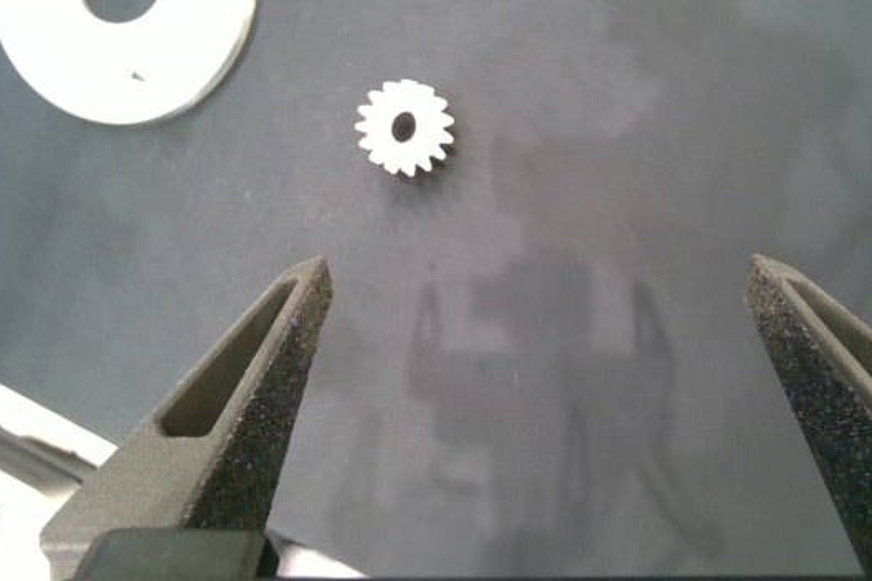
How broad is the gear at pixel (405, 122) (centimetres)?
Approximately 4.3 cm.
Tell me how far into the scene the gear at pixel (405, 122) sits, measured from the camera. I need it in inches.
It's about 9.8 in away.
